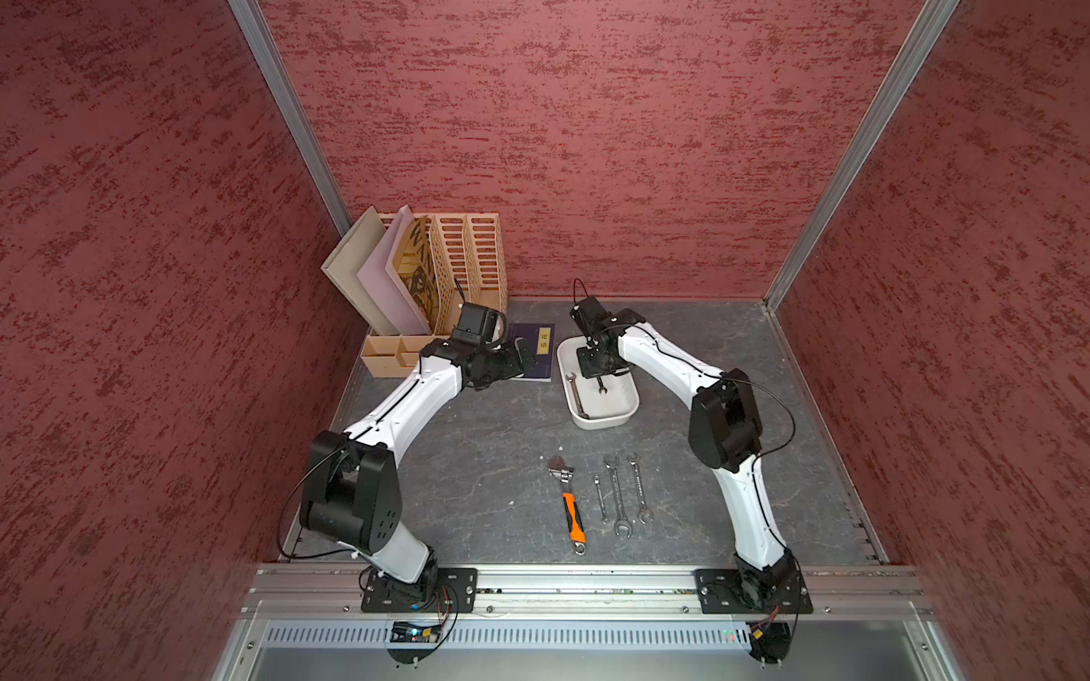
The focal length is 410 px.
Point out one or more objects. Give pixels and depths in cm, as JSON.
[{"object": "medium silver combination wrench", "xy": [645, 513], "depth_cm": 84.4}, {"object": "orange handled adjustable wrench", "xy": [558, 469], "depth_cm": 89.4}, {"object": "large silver combination wrench", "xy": [624, 528], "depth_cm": 82.4}, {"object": "small silver combination wrench", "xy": [605, 517], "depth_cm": 84.1}, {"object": "yellow patterned book", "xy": [416, 267], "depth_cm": 101.8}, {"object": "aluminium front rail", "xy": [849, 592], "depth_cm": 77.4}]
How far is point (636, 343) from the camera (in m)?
0.680
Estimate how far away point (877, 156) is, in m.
0.870
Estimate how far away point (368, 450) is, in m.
0.452
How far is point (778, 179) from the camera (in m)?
0.970
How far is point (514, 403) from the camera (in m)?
1.008
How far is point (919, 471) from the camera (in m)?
0.766
